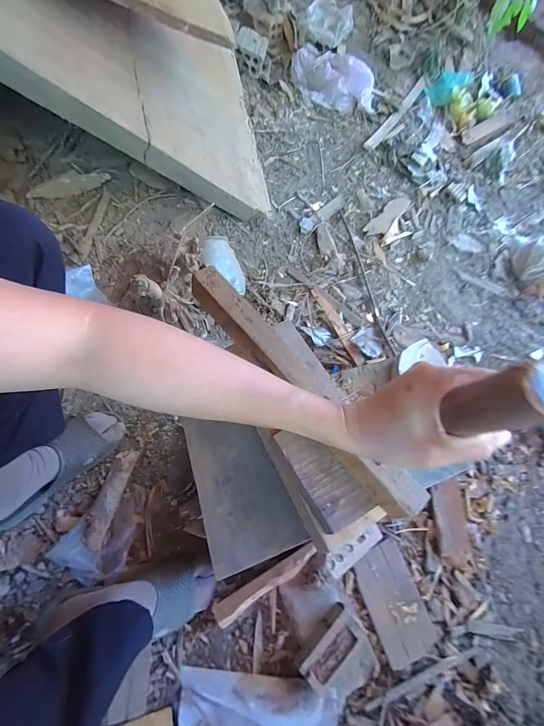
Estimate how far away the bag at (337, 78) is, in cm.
110.8
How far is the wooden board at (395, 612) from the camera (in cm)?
53.5
